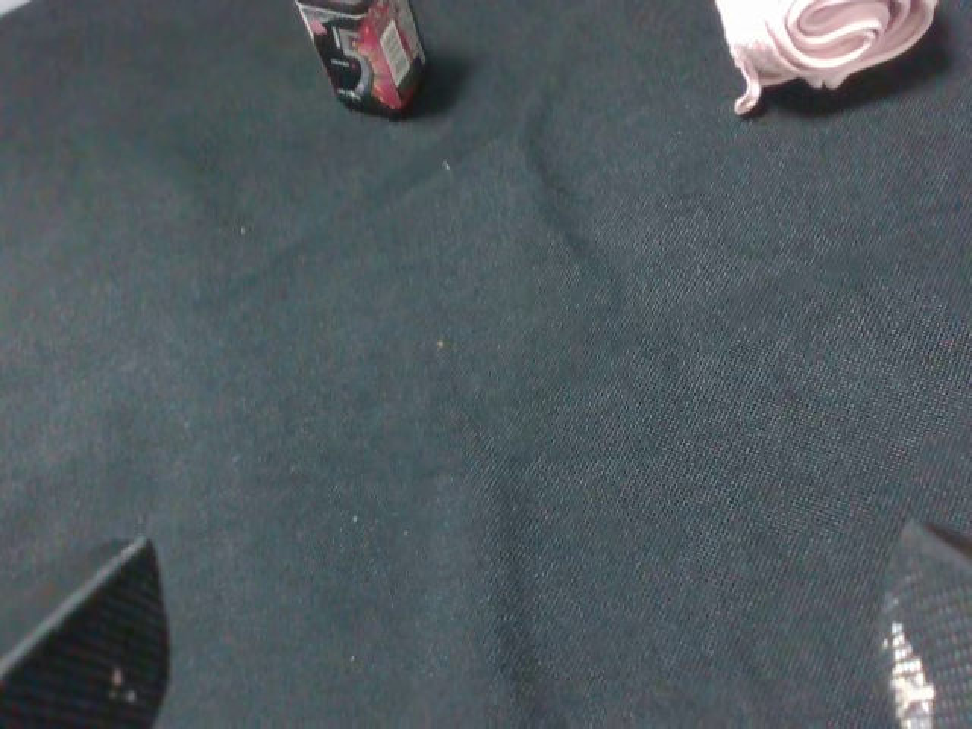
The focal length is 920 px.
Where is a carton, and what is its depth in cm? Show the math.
Position in the image: (362, 52)
Edges: (321, 59), (424, 59)
Apparent span = 424 - 321 = 103 px
Real span: about 5.5 cm
Distance from the camera = focal length * real span / apparent span = 920 * 5.5 / 103 = 49.1 cm
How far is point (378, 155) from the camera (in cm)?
48.8
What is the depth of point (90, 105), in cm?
54.6
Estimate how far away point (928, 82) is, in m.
0.45
